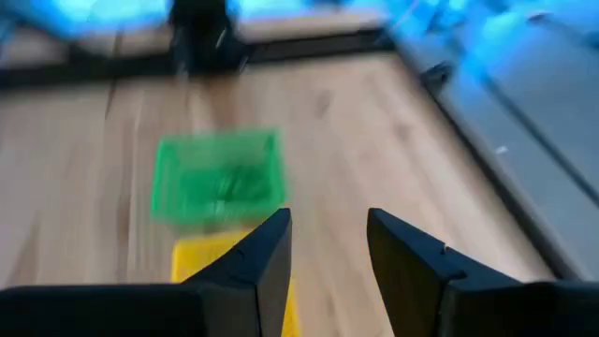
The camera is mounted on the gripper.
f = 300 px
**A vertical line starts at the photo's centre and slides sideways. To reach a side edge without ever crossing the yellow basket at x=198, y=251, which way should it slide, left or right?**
right

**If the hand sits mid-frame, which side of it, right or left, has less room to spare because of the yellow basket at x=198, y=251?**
left

